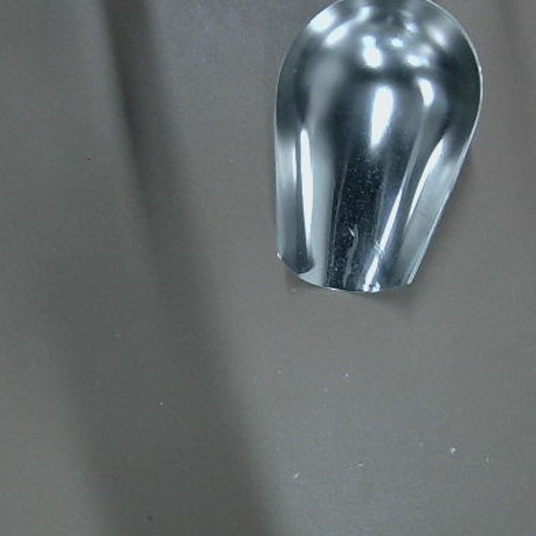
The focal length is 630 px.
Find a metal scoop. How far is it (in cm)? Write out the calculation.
Location: (376, 168)
Opposite edges: (278, 86), (477, 126)
Apparent size = sqrt((477 - 278)^2 + (126 - 86)^2) = 203 px
Real size: about 10.0 cm
Depth = focal length * real size / apparent size = 630 * 10.0 / 203 = 31.0 cm
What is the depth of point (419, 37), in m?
0.306
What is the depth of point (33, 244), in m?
0.345
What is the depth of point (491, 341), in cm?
33.7
